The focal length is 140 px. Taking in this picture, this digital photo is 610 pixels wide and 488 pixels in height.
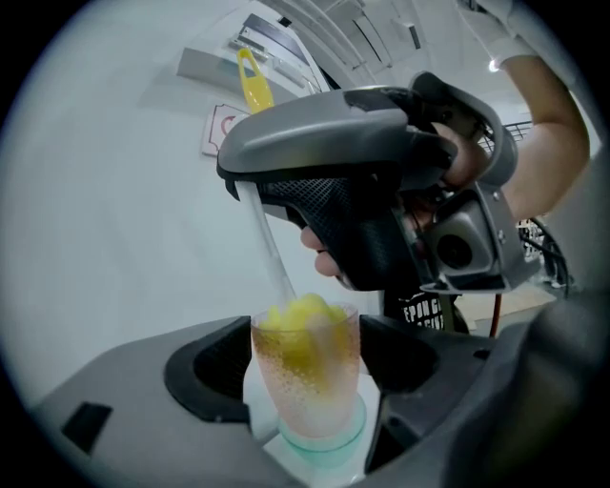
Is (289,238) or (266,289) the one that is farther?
(289,238)

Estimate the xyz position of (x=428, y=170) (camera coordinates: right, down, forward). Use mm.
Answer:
(76, -46, 68)

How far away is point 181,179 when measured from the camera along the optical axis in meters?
0.12

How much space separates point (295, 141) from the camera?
56 millimetres

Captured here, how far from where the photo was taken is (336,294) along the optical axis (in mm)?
271

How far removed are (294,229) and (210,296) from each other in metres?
0.15

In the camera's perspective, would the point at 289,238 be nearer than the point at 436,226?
No

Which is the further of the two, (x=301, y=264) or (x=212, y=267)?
(x=301, y=264)

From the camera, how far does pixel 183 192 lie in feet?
0.38

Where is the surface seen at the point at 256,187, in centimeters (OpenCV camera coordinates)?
(-3.1, -3.5, 8.3)

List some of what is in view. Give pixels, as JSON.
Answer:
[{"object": "brush", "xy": [303, 319]}, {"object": "clear frosted cup", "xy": [305, 381]}]

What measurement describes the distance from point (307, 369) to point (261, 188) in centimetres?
10.4

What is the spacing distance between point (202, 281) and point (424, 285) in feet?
0.65

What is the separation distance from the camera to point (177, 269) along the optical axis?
0.10 metres

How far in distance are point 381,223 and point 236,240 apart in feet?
0.48

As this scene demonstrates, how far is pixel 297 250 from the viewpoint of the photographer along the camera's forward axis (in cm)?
21.9

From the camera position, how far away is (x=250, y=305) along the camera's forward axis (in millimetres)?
148

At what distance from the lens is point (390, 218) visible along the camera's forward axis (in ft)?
0.33
